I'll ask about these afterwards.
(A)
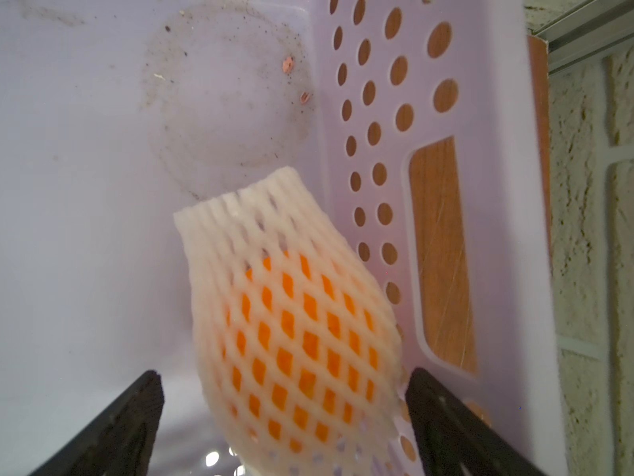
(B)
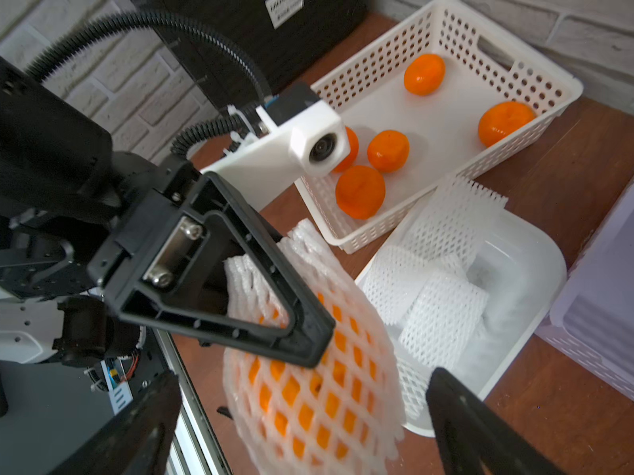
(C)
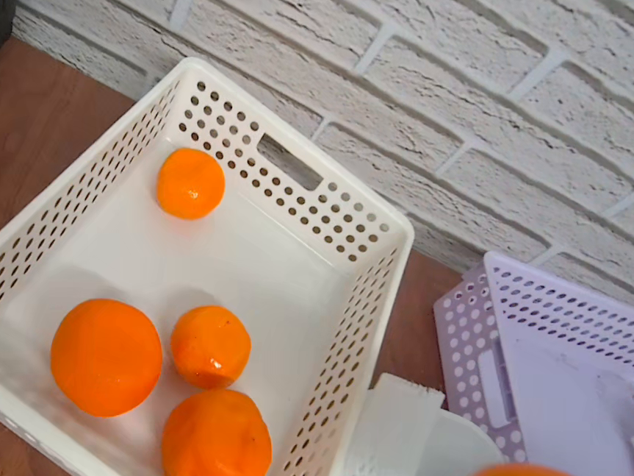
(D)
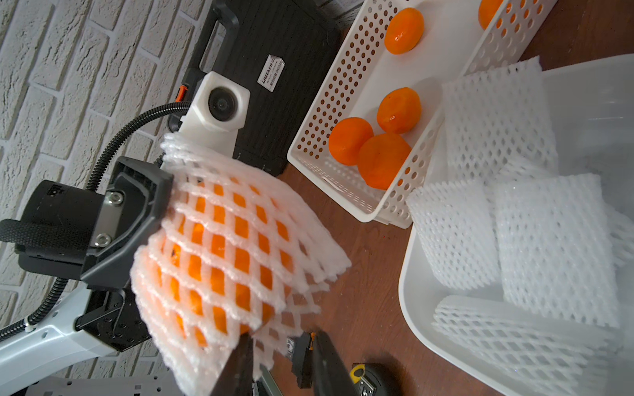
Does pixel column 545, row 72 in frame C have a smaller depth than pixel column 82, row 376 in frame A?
No
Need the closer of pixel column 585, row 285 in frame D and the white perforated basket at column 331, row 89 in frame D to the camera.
Pixel column 585, row 285 in frame D
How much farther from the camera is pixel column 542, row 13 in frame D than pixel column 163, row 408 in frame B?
22.6 centimeters
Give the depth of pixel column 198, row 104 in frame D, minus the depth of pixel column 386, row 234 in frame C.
-33.0 centimeters
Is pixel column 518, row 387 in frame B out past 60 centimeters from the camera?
No
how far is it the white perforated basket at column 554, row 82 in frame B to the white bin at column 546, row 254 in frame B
19.7 centimeters
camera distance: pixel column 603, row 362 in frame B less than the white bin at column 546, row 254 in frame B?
Yes
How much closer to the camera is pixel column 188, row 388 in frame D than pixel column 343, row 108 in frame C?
46.9 centimeters
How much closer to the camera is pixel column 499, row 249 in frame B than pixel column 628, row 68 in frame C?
17.9 centimeters
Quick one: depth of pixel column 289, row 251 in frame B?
11.0 centimeters
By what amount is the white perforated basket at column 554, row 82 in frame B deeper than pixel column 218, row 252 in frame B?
21.1 centimeters
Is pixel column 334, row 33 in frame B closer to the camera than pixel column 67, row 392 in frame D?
No
